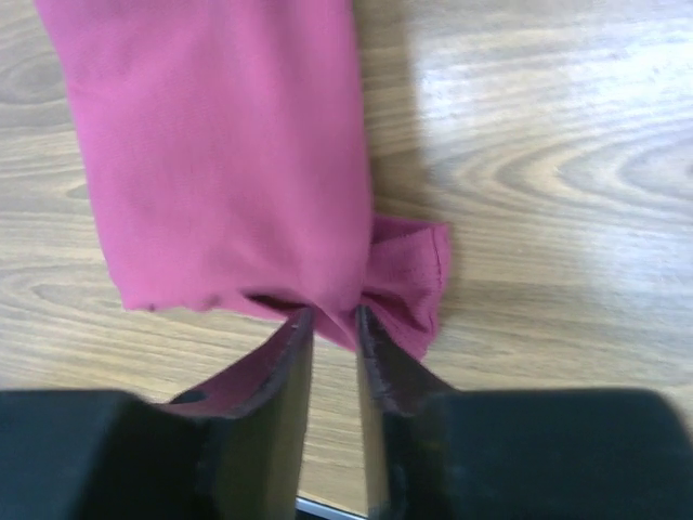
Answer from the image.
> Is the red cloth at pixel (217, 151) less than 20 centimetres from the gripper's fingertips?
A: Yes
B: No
A
